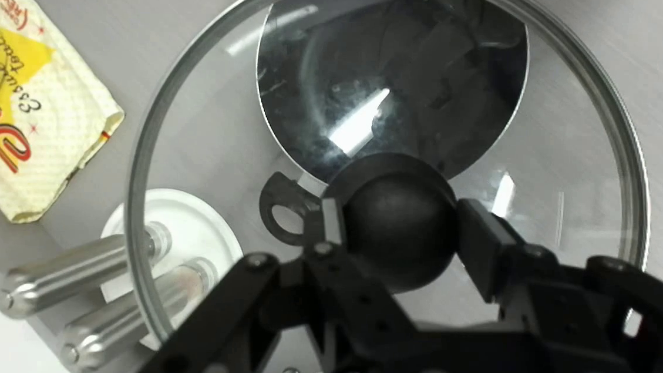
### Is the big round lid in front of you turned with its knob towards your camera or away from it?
The lid has its knob turned towards my camera.

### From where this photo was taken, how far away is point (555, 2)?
44.6 centimetres.

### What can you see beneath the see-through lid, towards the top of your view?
a dark, shiny round object

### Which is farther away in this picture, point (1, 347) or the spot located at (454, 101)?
Point (1, 347).

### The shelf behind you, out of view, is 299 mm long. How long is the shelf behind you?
299 mm

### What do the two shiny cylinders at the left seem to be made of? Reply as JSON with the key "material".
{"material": "metal"}

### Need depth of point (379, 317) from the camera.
9.3 centimetres.

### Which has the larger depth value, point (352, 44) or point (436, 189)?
Point (352, 44).

